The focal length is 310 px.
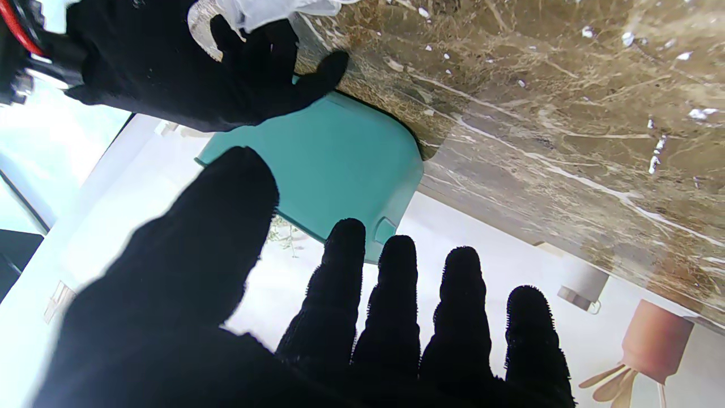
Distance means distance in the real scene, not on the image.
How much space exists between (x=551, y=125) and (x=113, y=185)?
1149mm

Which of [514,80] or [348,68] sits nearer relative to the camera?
[514,80]

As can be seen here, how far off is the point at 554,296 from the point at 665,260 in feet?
0.776

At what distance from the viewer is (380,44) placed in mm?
221

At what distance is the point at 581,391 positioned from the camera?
46.3 cm

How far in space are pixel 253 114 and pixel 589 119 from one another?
0.211 metres

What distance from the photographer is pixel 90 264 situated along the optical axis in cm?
85.5

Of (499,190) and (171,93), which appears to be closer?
(171,93)

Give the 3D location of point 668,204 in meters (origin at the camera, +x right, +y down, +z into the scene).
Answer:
(0.211, -0.003, 0.213)

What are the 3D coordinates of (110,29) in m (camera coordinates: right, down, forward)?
(-0.131, -0.091, 0.155)

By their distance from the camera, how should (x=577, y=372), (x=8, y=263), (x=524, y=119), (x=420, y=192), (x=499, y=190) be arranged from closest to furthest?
(x=524, y=119) → (x=499, y=190) → (x=577, y=372) → (x=420, y=192) → (x=8, y=263)

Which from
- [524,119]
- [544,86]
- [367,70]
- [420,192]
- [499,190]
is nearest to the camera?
[544,86]

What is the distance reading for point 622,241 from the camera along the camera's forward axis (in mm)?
311

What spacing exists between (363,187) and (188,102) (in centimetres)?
17.0

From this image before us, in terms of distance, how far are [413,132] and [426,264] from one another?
1.065ft

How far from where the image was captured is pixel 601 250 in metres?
0.369

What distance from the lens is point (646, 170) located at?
193 mm

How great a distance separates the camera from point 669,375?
17.19 inches

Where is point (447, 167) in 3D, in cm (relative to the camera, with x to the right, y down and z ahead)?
(10.2, -5.2, 39.0)

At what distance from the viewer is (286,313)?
0.660 metres

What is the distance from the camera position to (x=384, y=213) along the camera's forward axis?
342 mm

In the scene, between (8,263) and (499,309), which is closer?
(499,309)

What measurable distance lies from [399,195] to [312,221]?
4.35 inches
